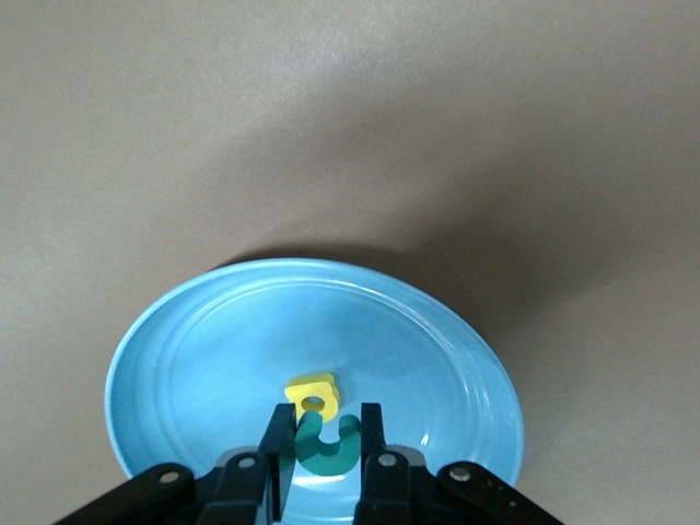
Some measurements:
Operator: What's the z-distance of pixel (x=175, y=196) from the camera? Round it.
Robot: 18 centimetres
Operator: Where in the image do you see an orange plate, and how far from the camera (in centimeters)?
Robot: no orange plate in this image
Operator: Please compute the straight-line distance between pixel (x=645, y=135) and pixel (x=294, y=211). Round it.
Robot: 14 centimetres
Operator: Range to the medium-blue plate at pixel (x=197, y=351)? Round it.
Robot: 21 centimetres
